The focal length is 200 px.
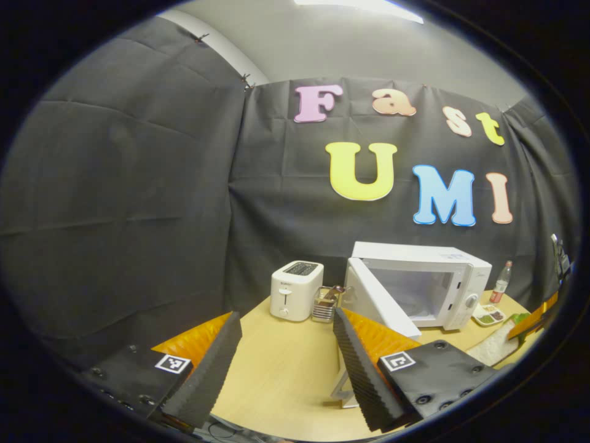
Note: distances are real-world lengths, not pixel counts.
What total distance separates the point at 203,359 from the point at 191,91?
42.43 inches

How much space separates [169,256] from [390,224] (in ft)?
3.17

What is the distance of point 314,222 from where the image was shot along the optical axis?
36.27 inches

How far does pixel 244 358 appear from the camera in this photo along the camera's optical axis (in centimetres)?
34.4

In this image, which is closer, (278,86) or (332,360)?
(332,360)

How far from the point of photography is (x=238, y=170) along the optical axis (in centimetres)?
99.8

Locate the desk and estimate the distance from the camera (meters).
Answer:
(284, 363), 0.343 meters

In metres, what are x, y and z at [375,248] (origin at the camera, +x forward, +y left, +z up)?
(0.612, -0.268, -0.100)

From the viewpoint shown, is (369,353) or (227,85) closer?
(369,353)

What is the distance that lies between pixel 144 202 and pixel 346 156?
3.019ft

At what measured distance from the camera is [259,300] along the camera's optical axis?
3.349 feet

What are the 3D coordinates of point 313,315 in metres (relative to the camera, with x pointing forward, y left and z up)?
(0.580, -0.065, -0.351)

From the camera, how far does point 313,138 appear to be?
3.159ft

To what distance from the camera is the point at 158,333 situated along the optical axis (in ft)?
1.73

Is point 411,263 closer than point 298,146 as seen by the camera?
Yes

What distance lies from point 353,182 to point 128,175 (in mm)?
939

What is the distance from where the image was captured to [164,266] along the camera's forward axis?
0.62 meters

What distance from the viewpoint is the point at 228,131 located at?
0.93 metres
